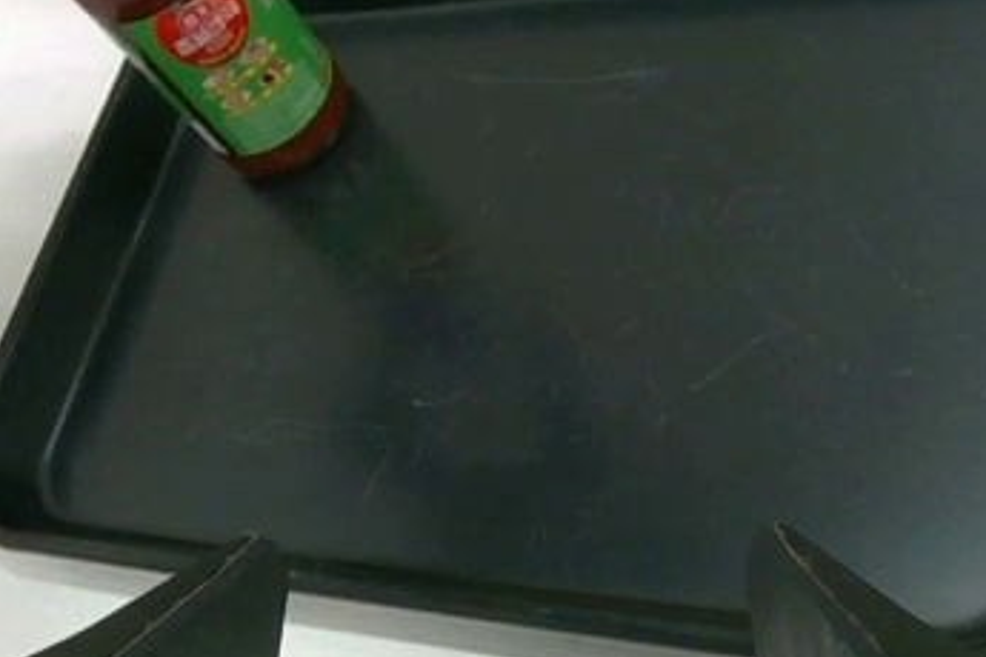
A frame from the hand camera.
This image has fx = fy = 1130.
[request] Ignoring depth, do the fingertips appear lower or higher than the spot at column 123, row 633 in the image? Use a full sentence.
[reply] The fingertips are higher in the image.
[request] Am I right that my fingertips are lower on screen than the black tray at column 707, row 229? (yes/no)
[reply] Yes.
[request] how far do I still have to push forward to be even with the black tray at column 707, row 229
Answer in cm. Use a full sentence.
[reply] Depth-wise, along the approach, the black tray at column 707, row 229 lies in front of the fingers by 17.4 cm.
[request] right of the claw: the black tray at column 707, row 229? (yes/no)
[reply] Yes.
